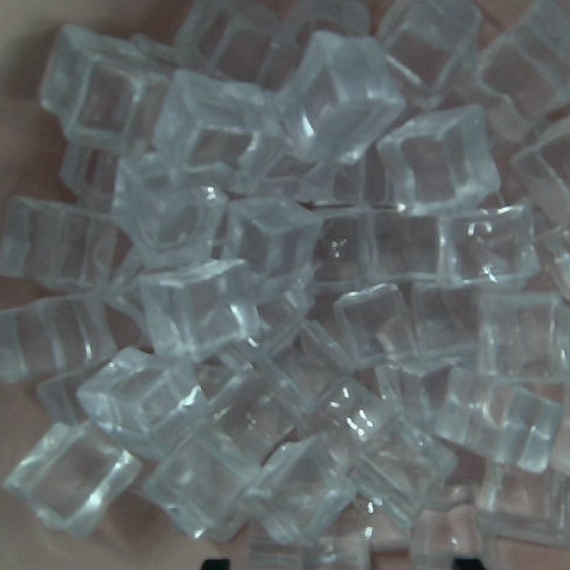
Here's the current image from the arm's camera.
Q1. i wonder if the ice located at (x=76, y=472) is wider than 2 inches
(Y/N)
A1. N

